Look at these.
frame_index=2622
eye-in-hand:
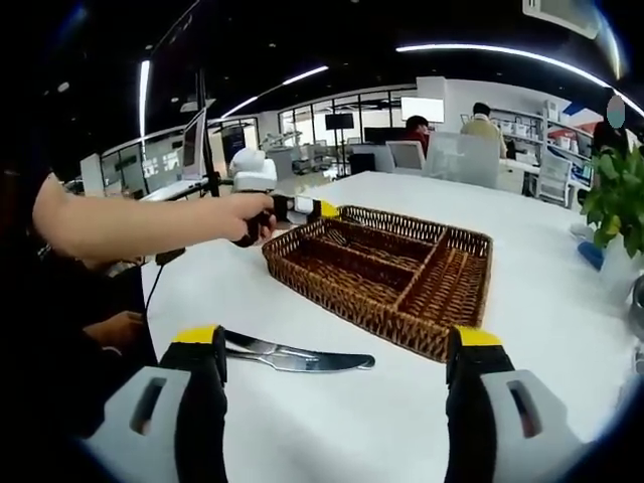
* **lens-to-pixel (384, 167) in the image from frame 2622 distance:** 387.1 cm
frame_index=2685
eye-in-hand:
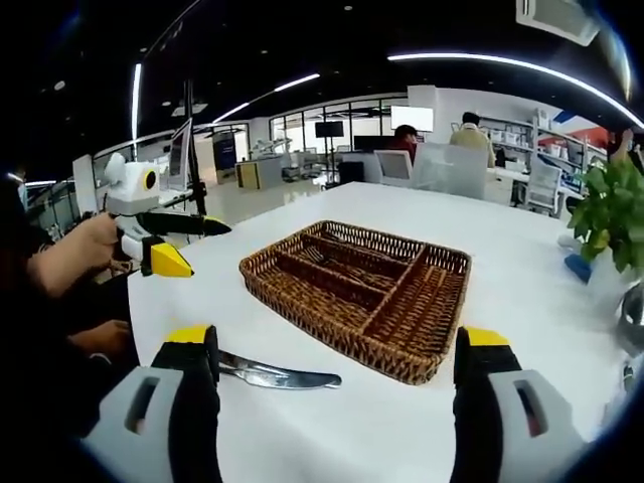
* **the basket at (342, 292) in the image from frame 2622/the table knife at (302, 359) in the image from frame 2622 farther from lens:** The basket
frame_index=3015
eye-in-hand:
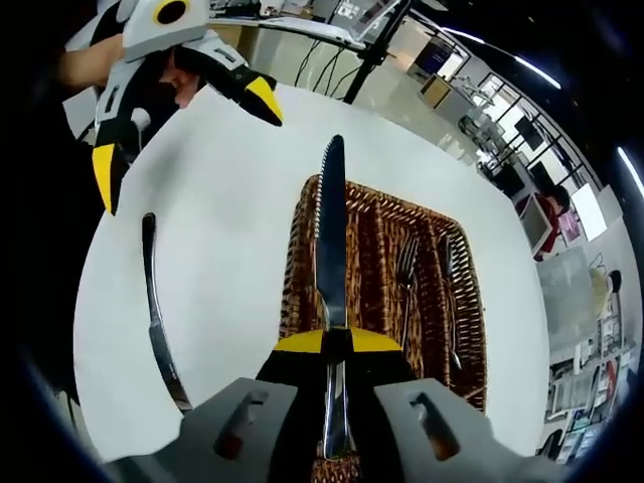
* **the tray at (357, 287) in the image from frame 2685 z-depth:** 30.0 cm
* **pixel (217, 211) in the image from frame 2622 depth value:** 24.5 cm
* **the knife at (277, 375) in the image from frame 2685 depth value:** 20.4 cm
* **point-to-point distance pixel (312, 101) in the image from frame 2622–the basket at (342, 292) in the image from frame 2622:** 615.7 cm
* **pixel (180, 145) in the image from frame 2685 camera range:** 57.0 cm
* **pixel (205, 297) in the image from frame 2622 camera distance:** 31.3 cm
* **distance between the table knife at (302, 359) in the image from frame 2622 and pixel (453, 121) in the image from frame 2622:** 488.7 cm
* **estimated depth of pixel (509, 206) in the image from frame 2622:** 58.7 cm
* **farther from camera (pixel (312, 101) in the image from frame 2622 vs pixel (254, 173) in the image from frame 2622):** Pixel (312, 101) in the image from frame 2622
